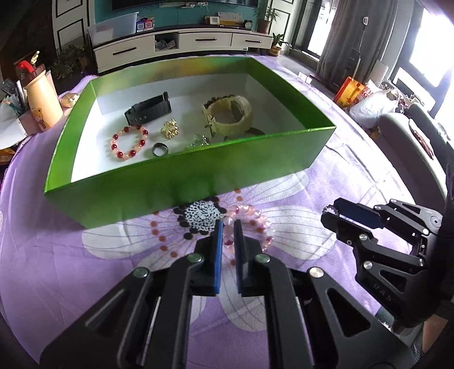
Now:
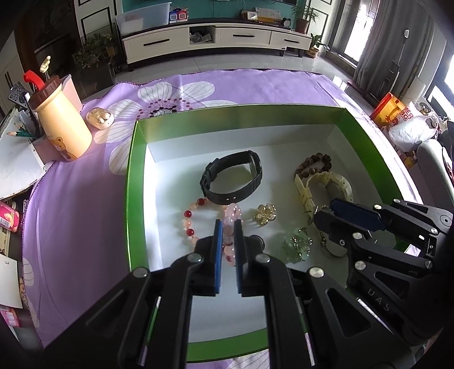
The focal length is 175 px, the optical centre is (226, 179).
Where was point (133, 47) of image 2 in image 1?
[102, 57]
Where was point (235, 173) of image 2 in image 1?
hidden
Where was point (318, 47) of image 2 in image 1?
[280, 45]
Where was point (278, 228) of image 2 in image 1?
[183, 140]
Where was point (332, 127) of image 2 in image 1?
[245, 76]
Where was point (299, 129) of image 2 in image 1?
[211, 78]
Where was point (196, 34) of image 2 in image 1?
[161, 41]
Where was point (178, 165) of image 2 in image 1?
[117, 114]
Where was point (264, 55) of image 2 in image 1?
[224, 55]
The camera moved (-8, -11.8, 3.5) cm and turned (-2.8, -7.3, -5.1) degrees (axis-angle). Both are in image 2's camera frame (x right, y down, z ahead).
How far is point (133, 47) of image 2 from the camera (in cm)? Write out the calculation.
Same point in image 1: (102, 57)
Lens distortion: too large to triangulate
Depth: about 104.8 cm
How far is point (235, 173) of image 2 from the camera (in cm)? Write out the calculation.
Same point in image 1: hidden, so can't triangulate
Depth: about 21.4 cm
